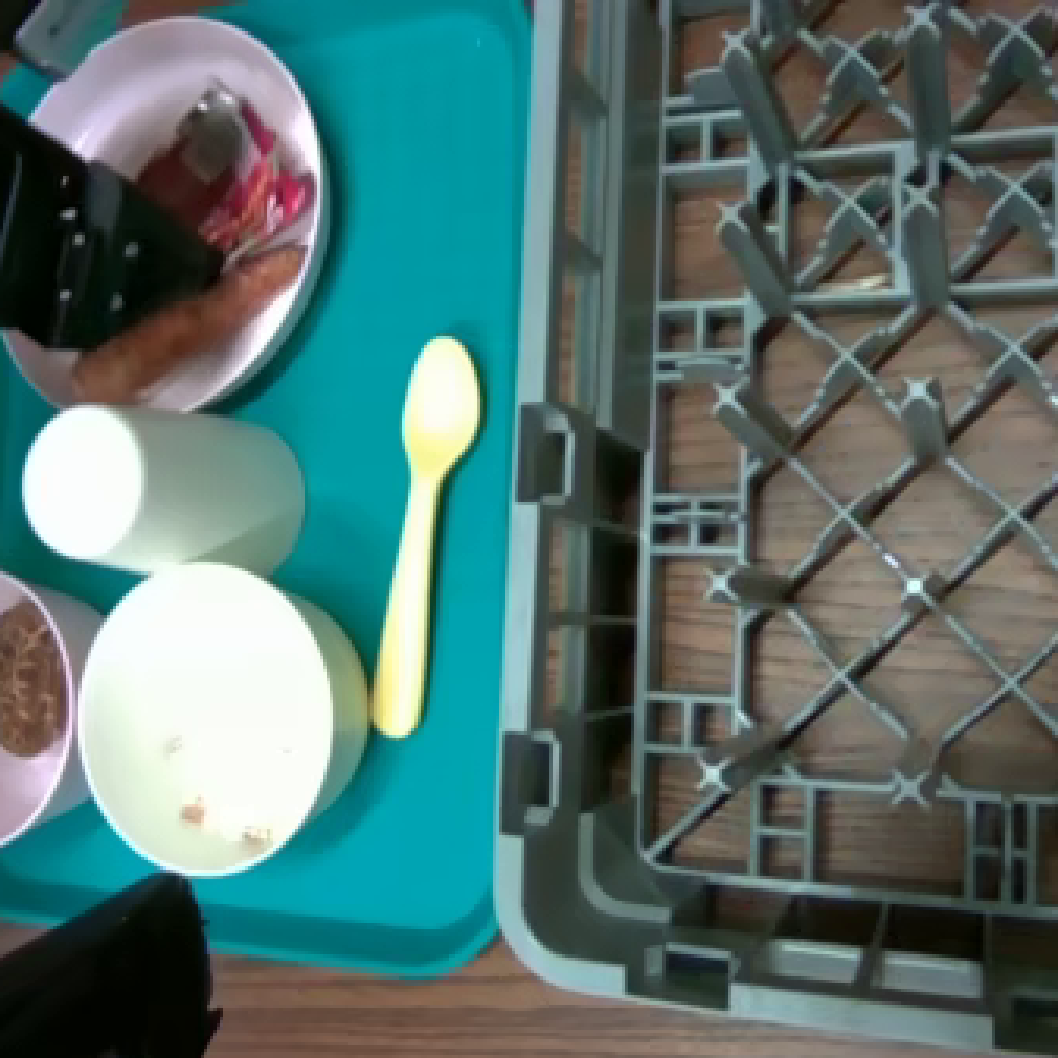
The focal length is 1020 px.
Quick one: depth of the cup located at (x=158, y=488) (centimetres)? approx. 36.5 cm
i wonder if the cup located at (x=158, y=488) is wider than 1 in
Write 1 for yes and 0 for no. 1
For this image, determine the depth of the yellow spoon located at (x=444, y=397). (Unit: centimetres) approx. 40.7 cm
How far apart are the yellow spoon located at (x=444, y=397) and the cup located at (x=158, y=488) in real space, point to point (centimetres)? approx. 11.1 cm
